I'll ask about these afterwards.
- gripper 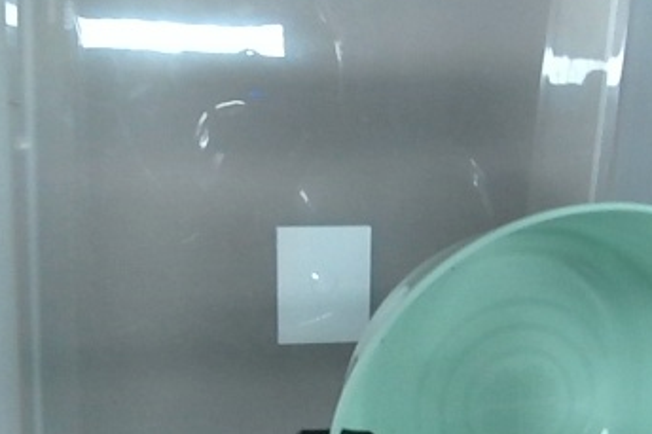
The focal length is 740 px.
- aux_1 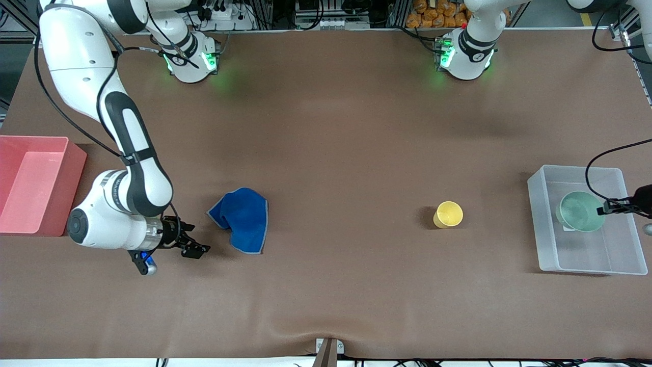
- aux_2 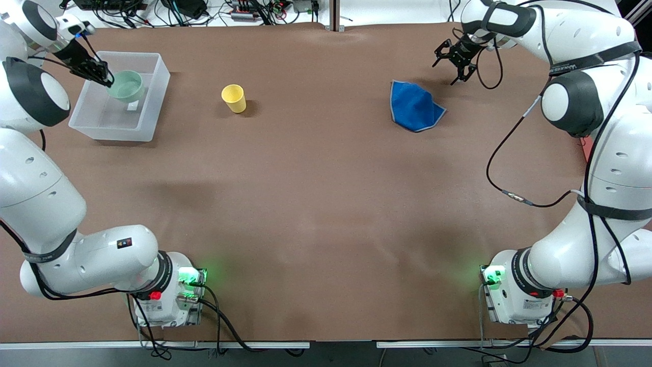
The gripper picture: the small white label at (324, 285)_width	3.6 centimeters
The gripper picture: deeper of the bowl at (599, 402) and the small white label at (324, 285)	The small white label
